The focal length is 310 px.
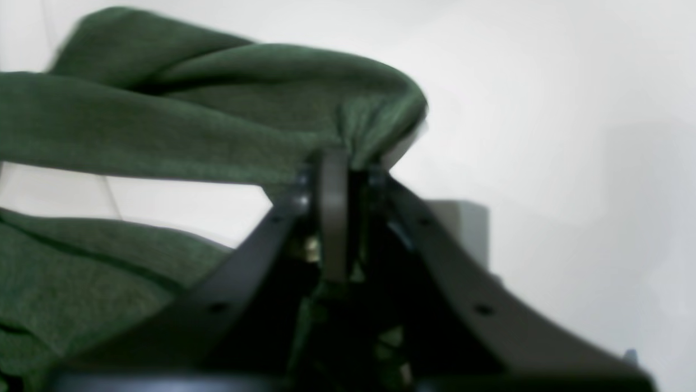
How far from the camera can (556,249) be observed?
0.397ft

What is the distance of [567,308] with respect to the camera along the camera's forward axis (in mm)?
123

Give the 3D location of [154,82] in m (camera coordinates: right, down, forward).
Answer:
(-0.080, -0.047, 0.127)

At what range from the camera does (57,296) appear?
0.134 m

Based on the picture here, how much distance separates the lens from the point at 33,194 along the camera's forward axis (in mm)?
143

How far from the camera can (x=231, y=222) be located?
130 millimetres

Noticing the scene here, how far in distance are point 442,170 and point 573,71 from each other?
59 mm

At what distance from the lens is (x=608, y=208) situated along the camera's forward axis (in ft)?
0.383

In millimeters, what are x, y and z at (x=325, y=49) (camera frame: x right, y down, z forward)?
(-9, -58, 122)

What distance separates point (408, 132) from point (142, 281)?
0.129m

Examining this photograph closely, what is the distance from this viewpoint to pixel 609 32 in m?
0.110

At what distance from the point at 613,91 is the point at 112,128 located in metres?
0.197

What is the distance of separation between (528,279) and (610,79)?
81 millimetres

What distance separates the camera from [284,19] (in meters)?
0.126

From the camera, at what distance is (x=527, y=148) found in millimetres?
118

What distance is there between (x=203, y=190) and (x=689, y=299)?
20.0cm

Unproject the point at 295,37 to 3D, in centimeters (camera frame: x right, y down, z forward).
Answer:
(-2.1, -6.4, 12.4)

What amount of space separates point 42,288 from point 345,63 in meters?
0.164
